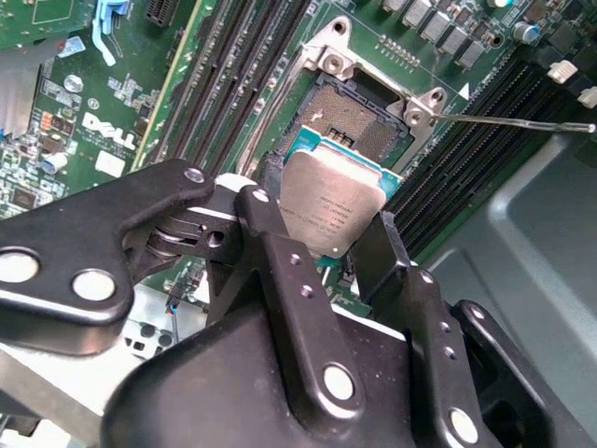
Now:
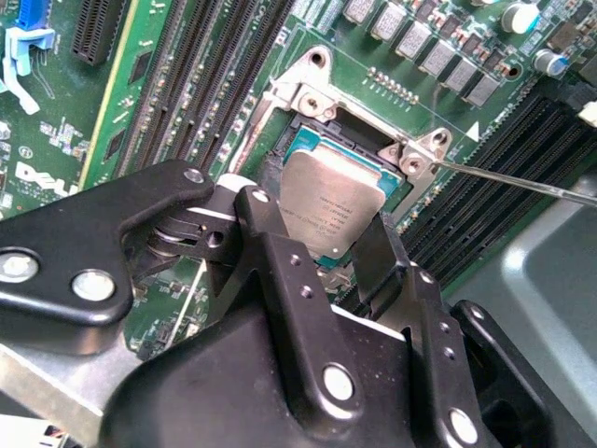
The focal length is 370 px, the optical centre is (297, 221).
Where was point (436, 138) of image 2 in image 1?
[433, 96]
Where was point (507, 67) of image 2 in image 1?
[492, 36]
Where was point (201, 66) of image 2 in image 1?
[245, 32]
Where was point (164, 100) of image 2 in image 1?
[214, 59]
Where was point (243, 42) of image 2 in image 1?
[280, 12]
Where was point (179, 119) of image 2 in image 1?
[224, 76]
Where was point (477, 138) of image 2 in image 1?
[467, 97]
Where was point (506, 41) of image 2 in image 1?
[491, 15]
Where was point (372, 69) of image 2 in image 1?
[383, 36]
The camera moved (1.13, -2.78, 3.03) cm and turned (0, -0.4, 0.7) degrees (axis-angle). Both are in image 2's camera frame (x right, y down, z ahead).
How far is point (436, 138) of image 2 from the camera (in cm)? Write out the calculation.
Match in image 1: (433, 96)
Lens distortion: small
Without the rotation = (433, 96) rotated by (0, 0.4, -0.7) degrees = (434, 94)
Parallax in y = 94 - 138 = -44 px
Pixels from centre = 94 - 221 = -127 px
Depth = (focal length * move down - pixels from centre * move ahead) / parallax = (370 * (-2.78) - (-127) * 3.03) / (-44) = (-1028.6 - (-384.81)) / (-44) = -643.79 / (-44) = 14.6 cm
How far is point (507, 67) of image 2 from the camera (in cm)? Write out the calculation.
Match in image 1: (492, 36)
Lens distortion: small
Without the rotation = (492, 36) rotated by (0, 0.4, -0.7) degrees = (493, 33)
Parallax in y = 33 - 67 = -34 px
Pixels from centre = 33 - 221 = -188 px
Depth = (focal length * move down - pixels from centre * move ahead) / parallax = (370 * (-2.78) - (-188) * 3.03) / (-34) = (-1028.6 - (-569.64)) / (-34) = -458.96 / (-34) = 13.5 cm
